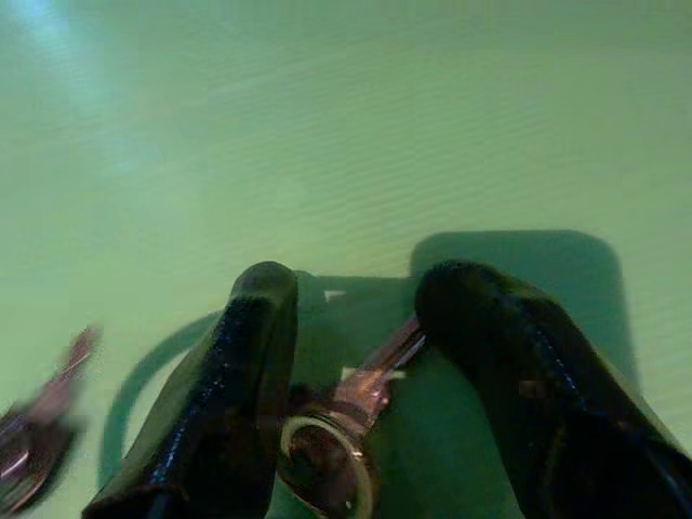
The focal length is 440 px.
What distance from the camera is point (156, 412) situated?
6.5cm

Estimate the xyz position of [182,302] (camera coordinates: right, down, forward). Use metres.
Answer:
(-0.045, 0.012, 0.118)

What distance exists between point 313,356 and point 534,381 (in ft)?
0.182

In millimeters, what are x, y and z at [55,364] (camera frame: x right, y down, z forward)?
(-75, 27, 112)

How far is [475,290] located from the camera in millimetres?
84

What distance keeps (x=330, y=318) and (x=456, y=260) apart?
0.122ft

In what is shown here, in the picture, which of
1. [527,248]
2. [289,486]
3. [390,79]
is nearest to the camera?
[289,486]

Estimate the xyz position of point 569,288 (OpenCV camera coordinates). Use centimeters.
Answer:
(5.6, 0.7, 10.9)

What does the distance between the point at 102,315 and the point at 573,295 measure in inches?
4.87

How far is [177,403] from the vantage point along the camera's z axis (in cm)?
6.2

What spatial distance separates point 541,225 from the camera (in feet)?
0.387

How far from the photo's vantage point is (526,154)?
0.129 m

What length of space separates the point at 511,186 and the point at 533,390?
0.075m

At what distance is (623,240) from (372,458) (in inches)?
3.32

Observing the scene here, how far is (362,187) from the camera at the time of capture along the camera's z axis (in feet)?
0.430

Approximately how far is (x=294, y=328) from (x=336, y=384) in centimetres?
2.0

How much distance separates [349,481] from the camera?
86 millimetres

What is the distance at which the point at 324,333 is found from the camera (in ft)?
0.355

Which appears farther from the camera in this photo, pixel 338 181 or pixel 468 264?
pixel 338 181

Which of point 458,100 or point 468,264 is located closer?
point 468,264

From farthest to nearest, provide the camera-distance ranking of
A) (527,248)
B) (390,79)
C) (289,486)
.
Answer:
(390,79)
(527,248)
(289,486)

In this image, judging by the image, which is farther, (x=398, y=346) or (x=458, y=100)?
(x=458, y=100)

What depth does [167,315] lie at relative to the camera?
0.116 meters
